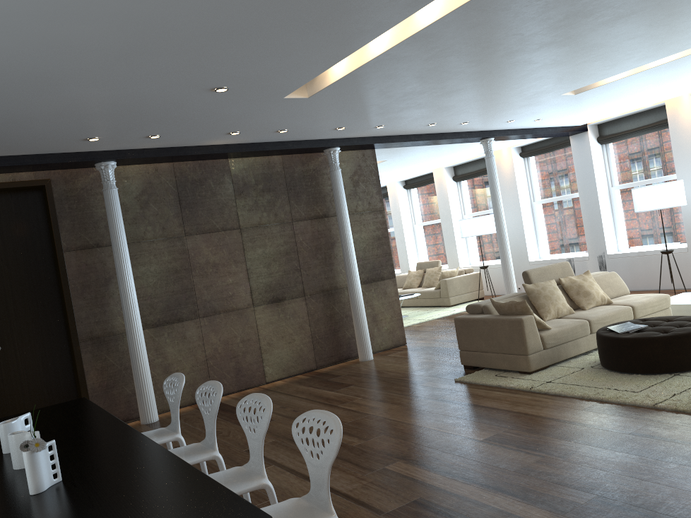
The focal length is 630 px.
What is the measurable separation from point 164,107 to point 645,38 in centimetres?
438

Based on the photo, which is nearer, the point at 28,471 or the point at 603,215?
the point at 28,471

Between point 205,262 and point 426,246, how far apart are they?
29.4 feet

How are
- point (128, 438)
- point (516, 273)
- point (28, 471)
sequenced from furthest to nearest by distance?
point (516, 273)
point (128, 438)
point (28, 471)

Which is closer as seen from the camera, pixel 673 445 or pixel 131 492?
pixel 131 492

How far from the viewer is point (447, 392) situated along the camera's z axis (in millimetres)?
6093

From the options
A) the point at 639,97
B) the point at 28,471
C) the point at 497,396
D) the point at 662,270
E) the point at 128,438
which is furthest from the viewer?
the point at 662,270

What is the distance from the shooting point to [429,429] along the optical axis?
16.5ft

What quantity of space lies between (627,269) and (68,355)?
352 inches

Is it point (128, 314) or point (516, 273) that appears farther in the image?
point (516, 273)

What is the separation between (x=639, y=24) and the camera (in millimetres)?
5254

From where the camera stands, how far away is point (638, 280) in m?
10.7

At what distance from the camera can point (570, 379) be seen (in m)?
5.75

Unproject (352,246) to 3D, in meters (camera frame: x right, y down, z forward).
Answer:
(0.10, -0.16, 8.46)

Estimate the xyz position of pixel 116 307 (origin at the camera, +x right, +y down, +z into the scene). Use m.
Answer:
(-2.59, 0.55, 7.06)

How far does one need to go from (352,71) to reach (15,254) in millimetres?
4223

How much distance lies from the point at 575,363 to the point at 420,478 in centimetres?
295

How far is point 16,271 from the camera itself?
22.2 ft

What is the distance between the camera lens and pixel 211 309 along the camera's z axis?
25.1 feet

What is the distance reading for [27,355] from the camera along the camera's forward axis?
6.77 meters

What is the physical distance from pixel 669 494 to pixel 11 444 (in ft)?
11.1

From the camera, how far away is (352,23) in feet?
13.5

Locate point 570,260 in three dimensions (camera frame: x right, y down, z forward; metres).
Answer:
(3.91, 0.02, 10.88)
